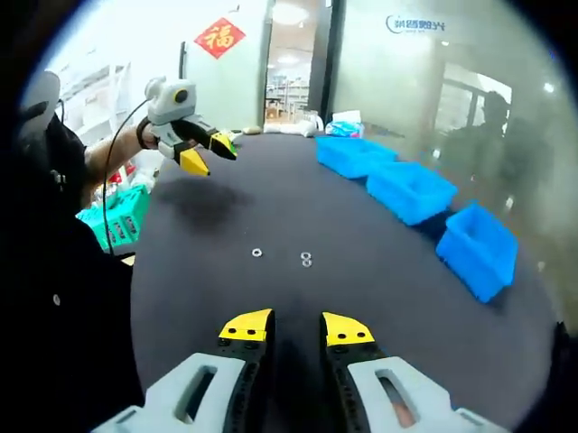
Taking depth into account, the surface at (323, 308) and the surface at (326, 122) are 871 mm apart.
Taking depth into account, the surface at (228, 267) and the surface at (348, 283) are 114 mm apart.
Taking depth into account, the surface at (334, 264) and the surface at (300, 343) are 87 mm apart.
The surface at (326, 122) sits 814 mm from the camera.
Between the surface at (300, 343) and the surface at (348, 283), the object deeper in the scene is the surface at (348, 283).
